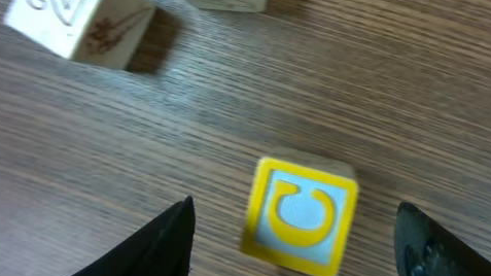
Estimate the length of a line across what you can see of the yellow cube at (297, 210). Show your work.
Actual size: about 2.9 cm
Opposite edges: (250, 199), (350, 224)
Apparent size = sqrt((350 - 250)^2 + (224 - 199)^2) = 103 px
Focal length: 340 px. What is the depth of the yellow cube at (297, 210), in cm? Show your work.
Depth = focal length * actual size / apparent size = 340 * 2.9 / 103 = 9.6 cm
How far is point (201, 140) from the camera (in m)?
0.13
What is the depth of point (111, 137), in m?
0.14
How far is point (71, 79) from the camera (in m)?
0.14
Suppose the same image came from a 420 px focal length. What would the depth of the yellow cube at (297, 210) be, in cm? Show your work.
Depth = focal length * actual size / apparent size = 420 * 2.9 / 103 = 11.8 cm
